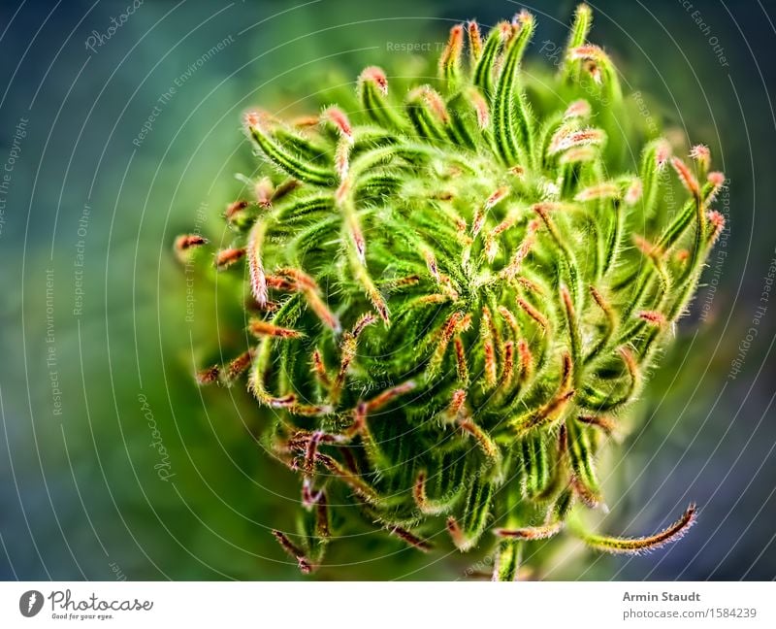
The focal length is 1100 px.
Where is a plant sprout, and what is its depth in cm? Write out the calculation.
Pixel: (464, 292)
Edges: (312, 568), (584, 5)
Span in pixels = sqrt((584 - 312)**2 + (568 - 5)**2) = 625 px
Physical span ~ 4.5 cm
Distance from the camera = focal length * physical span / span in pixels = 1100 * 4.5 / 625 = 7.9 cm
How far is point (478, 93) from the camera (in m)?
0.08
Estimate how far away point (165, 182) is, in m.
0.09
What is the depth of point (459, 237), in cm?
7.7
